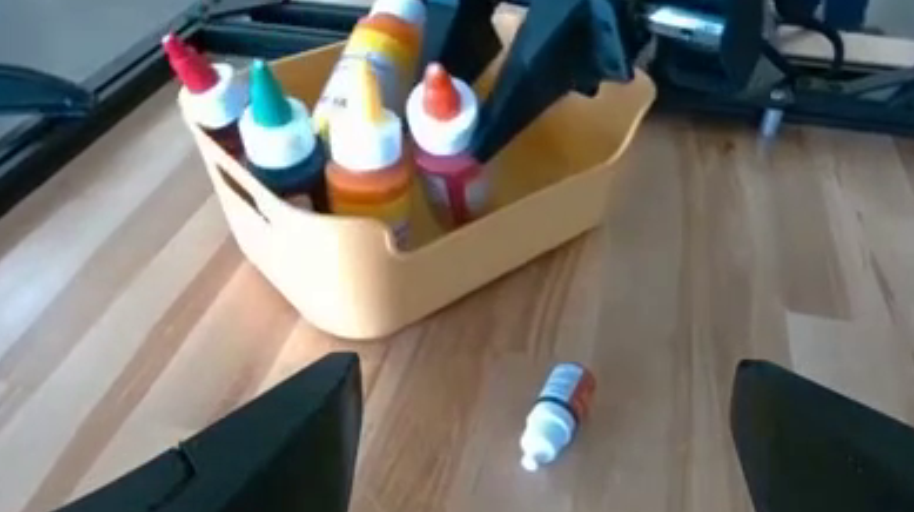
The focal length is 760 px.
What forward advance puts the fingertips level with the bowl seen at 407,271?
19.9 centimetres
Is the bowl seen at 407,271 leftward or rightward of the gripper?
left
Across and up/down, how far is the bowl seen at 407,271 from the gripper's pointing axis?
4.6 centimetres to the left, 5.5 centimetres down
